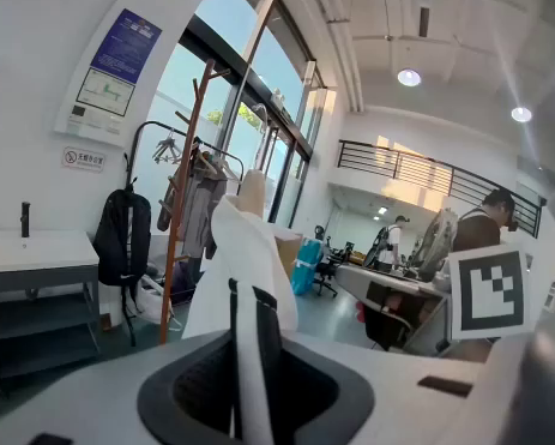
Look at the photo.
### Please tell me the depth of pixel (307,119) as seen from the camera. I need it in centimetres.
about 367.9 centimetres

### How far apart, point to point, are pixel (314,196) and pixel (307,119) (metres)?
about 1.688 metres

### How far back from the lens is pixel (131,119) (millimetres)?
about 797 millimetres

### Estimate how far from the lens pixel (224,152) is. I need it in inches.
about 58.3 inches

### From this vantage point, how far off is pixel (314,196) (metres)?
about 4.225 metres

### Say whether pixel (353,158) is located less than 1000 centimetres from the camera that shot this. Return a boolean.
true

